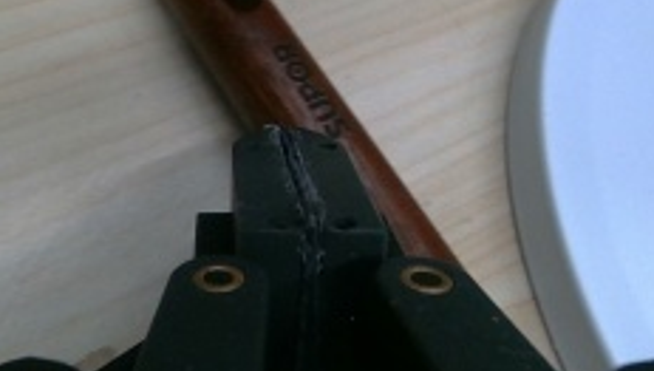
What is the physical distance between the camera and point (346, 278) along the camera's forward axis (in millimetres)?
78

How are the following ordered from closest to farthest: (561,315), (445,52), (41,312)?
(41,312), (561,315), (445,52)

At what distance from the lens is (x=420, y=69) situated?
14.2cm

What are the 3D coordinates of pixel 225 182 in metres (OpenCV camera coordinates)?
(-0.020, -0.001, 0.119)

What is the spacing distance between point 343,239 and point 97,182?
57 mm

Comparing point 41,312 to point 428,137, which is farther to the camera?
point 428,137

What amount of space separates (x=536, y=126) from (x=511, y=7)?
40 mm

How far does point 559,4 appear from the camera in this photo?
148 millimetres

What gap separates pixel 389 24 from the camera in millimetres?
145

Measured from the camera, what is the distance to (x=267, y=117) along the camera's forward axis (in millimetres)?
106

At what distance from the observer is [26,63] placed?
4.56 inches

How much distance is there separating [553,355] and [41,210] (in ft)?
0.33

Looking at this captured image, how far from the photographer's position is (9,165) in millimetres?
108

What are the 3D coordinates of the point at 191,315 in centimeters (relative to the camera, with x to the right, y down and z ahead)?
(-1.4, 1.4, 6.4)

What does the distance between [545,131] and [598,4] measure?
0.04 metres

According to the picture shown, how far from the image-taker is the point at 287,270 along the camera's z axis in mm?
77

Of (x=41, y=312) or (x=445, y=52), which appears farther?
(x=445, y=52)

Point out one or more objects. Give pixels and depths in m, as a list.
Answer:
- spatula (273,69): 0.110 m
